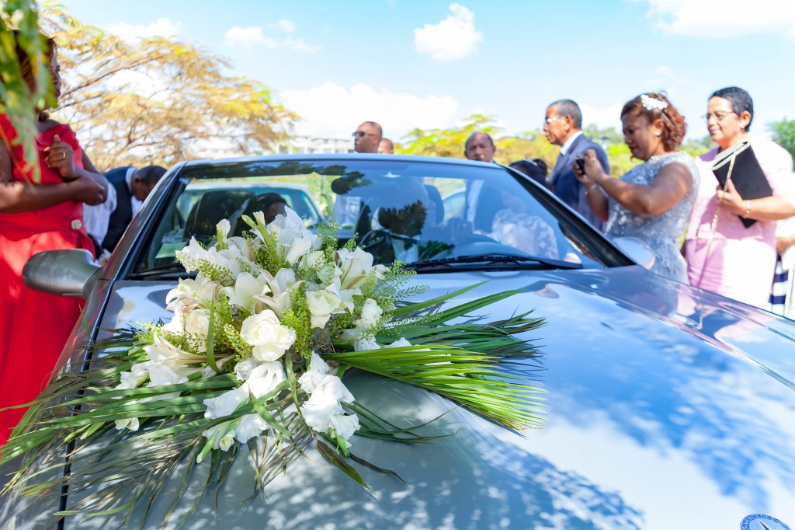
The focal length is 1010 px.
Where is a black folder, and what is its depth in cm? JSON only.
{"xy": [742, 173], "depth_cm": 388.7}
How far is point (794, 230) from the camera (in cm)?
417.9
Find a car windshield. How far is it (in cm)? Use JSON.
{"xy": [385, 211], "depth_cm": 318.0}
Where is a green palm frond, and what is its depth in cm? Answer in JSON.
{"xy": [456, 379], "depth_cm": 223.8}
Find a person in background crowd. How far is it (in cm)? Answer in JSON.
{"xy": [647, 183], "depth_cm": 377.3}
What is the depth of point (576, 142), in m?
4.71
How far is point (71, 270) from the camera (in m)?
2.82
